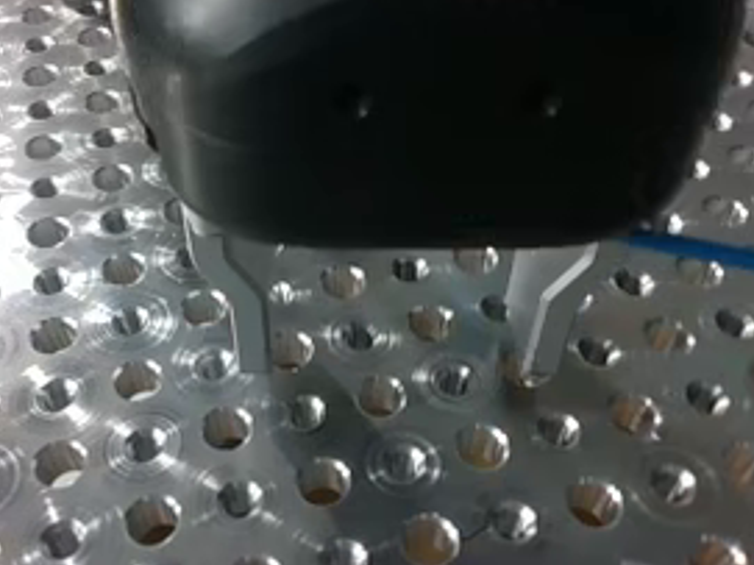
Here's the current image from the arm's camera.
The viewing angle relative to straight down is 41 degrees.
